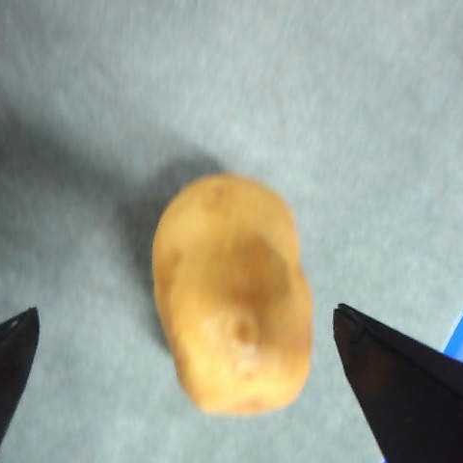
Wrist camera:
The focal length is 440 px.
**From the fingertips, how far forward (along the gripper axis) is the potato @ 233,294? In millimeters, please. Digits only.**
16

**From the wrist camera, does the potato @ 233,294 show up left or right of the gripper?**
right

